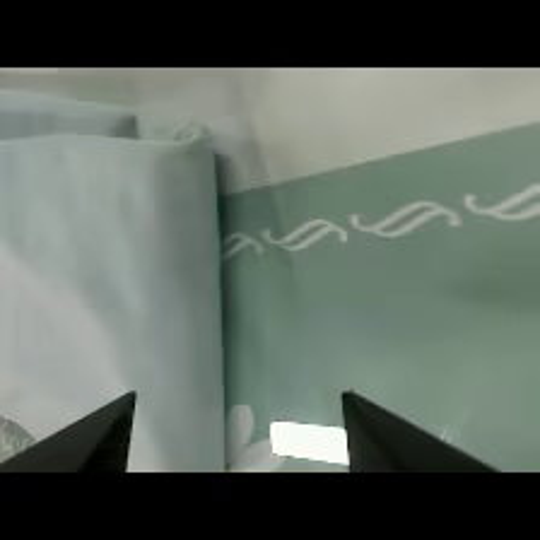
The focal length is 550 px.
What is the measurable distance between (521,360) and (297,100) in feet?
0.346

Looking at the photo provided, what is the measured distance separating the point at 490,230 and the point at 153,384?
147mm

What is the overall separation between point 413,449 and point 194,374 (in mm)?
111

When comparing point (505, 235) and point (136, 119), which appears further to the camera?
point (136, 119)

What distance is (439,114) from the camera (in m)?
0.154

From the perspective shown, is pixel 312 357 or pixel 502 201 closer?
pixel 502 201

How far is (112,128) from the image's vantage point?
0.232 m

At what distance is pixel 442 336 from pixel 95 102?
0.549 ft

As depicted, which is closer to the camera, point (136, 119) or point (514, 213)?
point (514, 213)

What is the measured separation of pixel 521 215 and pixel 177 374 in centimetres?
14.3

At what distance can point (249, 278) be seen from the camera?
8.57 inches

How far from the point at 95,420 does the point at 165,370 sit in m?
0.070

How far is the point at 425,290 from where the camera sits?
0.173m

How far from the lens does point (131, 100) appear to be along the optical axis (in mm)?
222

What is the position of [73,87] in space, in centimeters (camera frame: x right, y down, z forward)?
(-6.9, -9.1, 23.8)

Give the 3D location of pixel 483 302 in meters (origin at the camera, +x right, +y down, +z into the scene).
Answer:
(0.073, 0.001, 0.163)

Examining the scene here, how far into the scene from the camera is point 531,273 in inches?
6.00

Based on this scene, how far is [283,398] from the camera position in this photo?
0.223 m

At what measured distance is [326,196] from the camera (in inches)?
7.23

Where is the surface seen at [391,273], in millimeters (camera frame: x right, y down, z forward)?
(51, -9, 179)

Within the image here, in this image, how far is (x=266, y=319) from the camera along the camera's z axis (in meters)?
0.219
